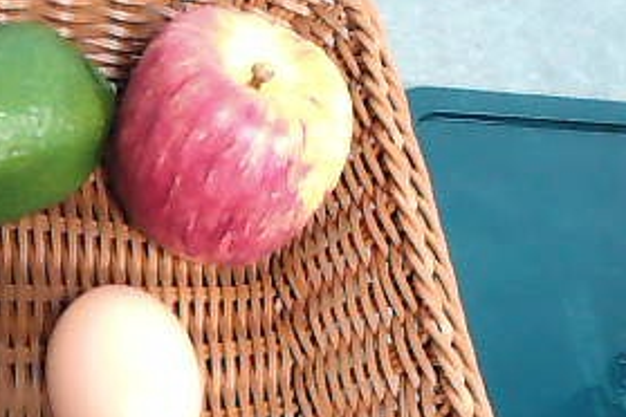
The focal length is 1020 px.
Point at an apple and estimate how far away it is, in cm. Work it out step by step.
Pixel: (236, 117)
Edges: (173, 250), (284, 28)
Size in the image = √((284 - 173)² + (250 - 28)²) = 248 px
Actual size ≈ 7.6 cm
Distance = focal length · actual size / size in the image = 1020 · 7.6 / 248 = 31.3 cm
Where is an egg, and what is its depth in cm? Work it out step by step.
Pixel: (122, 364)
Edges: (48, 384), (200, 384)
Size in the image = 200 - 48 = 152 px
Actual size ≈ 4.3 cm
Distance = focal length · actual size / size in the image = 1020 · 4.3 / 152 = 28.9 cm
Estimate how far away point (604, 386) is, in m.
0.397
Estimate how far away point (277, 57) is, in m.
0.305
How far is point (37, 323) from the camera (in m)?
0.317
